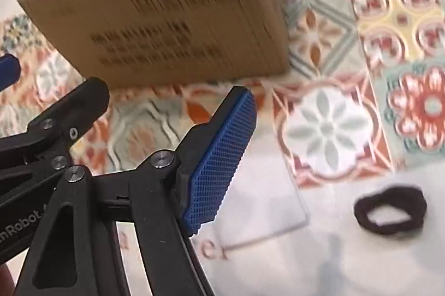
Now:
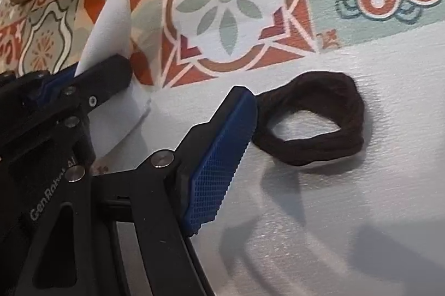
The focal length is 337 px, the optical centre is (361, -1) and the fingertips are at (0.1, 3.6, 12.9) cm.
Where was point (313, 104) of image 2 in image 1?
[394, 202]
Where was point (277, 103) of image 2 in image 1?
[371, 202]
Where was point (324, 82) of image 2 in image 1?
[402, 191]
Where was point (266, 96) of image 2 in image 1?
[366, 199]
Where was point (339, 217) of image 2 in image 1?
[406, 268]
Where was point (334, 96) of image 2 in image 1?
[408, 198]
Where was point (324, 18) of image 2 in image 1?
[397, 151]
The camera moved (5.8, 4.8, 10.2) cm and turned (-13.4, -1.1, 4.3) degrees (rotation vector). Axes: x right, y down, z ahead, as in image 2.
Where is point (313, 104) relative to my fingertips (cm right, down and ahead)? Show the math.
In image 1: (394, 202)
Lens distortion: too large to triangulate
Depth ≈ 13.9 cm
Right of the camera ≈ -2.0 cm
Down from the camera ≈ 4.5 cm
Offset = (right, down, depth) − fingertips = (-2.0, 4.5, 13.9) − (0.1, 3.6, 12.9) = (-2.1, 0.9, 1.0) cm
If I closed now, would that point be between the fingertips? maybe
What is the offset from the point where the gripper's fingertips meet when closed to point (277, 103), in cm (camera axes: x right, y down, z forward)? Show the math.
In image 1: (371, 202)
Lens distortion: too large to triangulate
Depth ≈ 13.4 cm
Right of the camera ≈ -3.5 cm
Down from the camera ≈ 4.4 cm
Offset = (right, down, depth) − fingertips = (-3.5, 4.4, 13.4) − (0.1, 3.6, 12.9) = (-3.6, 0.8, 0.5) cm
If I closed now, would that point be between the fingertips? maybe
